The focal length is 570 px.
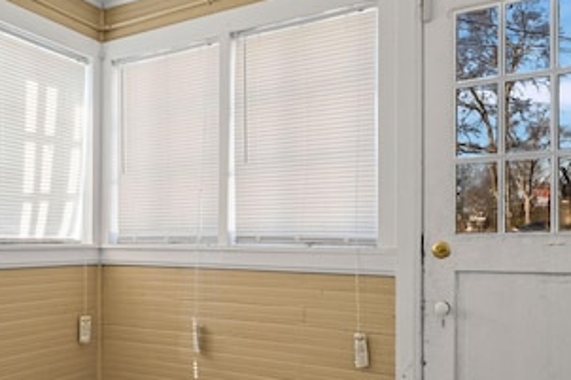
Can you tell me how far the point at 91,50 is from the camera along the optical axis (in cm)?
337

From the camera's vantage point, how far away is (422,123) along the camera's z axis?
2.64m

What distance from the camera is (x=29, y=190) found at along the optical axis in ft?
9.53

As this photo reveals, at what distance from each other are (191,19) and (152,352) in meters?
1.90

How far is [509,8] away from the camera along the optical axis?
8.47 ft

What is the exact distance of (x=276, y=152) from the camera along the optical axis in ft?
9.73

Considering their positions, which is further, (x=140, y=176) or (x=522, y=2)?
(x=140, y=176)

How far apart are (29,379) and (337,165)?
6.37 feet

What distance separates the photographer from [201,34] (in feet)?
10.4

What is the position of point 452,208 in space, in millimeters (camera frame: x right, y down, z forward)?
(687, 91, 2575)

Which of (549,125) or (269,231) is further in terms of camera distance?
(269,231)

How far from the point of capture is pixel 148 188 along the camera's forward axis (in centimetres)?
328

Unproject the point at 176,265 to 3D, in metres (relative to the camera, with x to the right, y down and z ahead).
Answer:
(-0.62, 0.43, 3.13)

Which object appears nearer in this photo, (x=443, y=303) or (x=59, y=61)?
(x=443, y=303)

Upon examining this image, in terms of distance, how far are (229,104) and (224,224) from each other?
2.10ft

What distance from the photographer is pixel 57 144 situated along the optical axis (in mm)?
3124

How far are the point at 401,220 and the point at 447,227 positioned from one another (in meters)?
0.19

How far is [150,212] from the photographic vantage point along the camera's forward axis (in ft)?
10.7

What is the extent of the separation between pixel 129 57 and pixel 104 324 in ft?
5.34

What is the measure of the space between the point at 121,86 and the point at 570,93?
7.59ft

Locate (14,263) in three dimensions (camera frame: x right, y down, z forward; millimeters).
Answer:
(-1404, 378, 2722)
